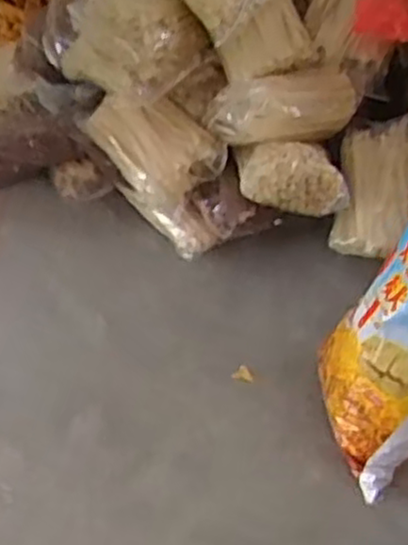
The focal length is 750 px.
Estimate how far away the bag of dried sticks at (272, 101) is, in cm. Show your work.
Edges: (206, 115), (357, 101)
True span ≈ 37.7 cm
Span in pixels = sqrt((357 - 206)^2 + (115 - 101)^2) = 152 px
Depth = focal length * true span / span in pixels = 750 * 37.7 / 152 = 186.0 cm
